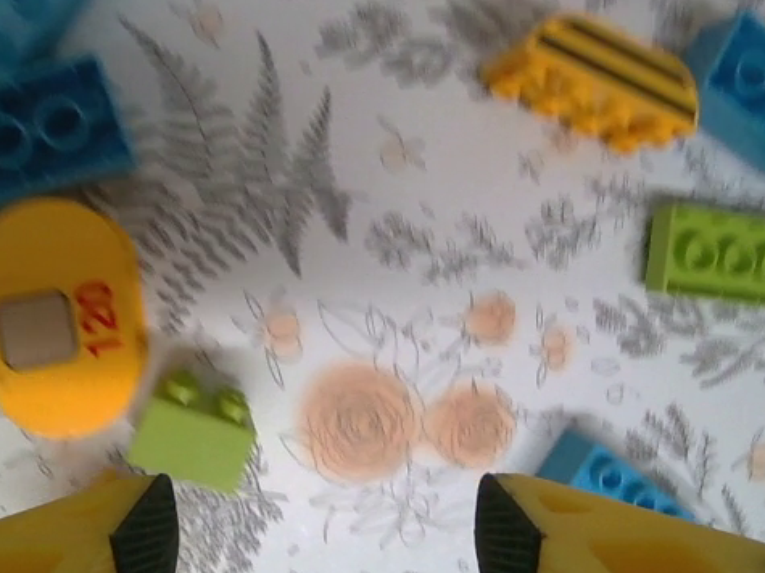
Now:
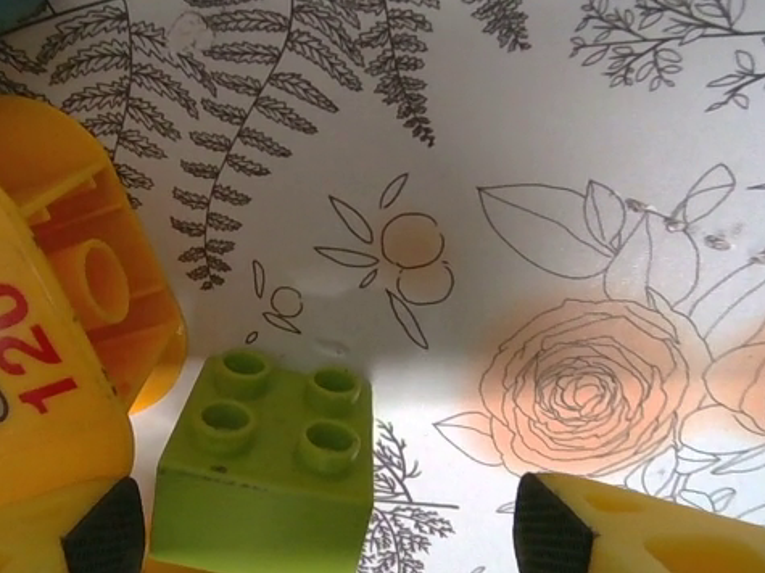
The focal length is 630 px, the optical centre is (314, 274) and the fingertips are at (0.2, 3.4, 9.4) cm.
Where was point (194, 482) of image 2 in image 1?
[167, 406]
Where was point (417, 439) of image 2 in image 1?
[269, 446]
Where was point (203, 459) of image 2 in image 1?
[172, 399]
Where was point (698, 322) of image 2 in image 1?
[418, 388]
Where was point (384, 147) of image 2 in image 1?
[276, 274]
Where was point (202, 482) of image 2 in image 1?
[172, 411]
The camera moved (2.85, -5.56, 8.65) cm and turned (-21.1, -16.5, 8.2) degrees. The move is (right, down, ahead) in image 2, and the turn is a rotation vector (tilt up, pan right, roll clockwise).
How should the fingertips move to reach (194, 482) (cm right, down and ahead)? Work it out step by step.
In image 1: (167, 406)
Lens distortion: small
Corrected for the turn = (167, 406) rotated by (21.1, 16.5, -8.2) degrees = (356, 176)
Parallax in y = 176 - 482 = -306 px
Pixels from centre = 176 - 274 = -98 px
Depth = (focal length · move down - pixels from centre · move ahead) / parallax = (630 · (-5.56) - (-98) · 8.65) / (-306) = (-3502.8 - (-847.7)) / (-306) = -2655.1 / (-306) = 8.7 cm
Right of the camera = (x - centre x) · depth / focal length = (194 - 314) · 8.7 / 630 = -1.7 cm
Down from the camera = (y - centre y) · depth / focal length = (482 - 274) · 8.7 / 630 = 2.9 cm
Offset = (right, down, depth) - fingertips = (-1.7, 2.9, 8.7) - (0.2, 3.4, 9.4) = (-1.9, -0.5, -0.7) cm
Is that point where the fingertips would close? yes
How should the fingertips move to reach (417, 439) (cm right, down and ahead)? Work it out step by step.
In image 1: (269, 446)
Lens distortion: small
Corrected for the turn = (269, 446) rotated by (21.1, 16.5, -8.2) degrees = (461, 201)
Parallax in y = 201 - 439 = -238 px
Pixels from centre = 201 - 274 = -73 px
Depth = (focal length · move down - pixels from centre · move ahead) / parallax = (630 · (-5.56) - (-73) · 8.65) / (-238) = (-3502.8 - (-631.45)) / (-238) = -2871.35 / (-238) = 12.1 cm
Right of the camera = (x - centre x) · depth / focal length = (417 - 314) · 12.1 / 630 = 2.0 cm
Down from the camera = (y - centre y) · depth / focal length = (439 - 274) · 12.1 / 630 = 3.2 cm
Offset = (right, down, depth) - fingertips = (2.0, 3.2, 12.1) - (0.2, 3.4, 9.4) = (1.8, -0.2, 2.7) cm
Is that point where the fingertips would close? no
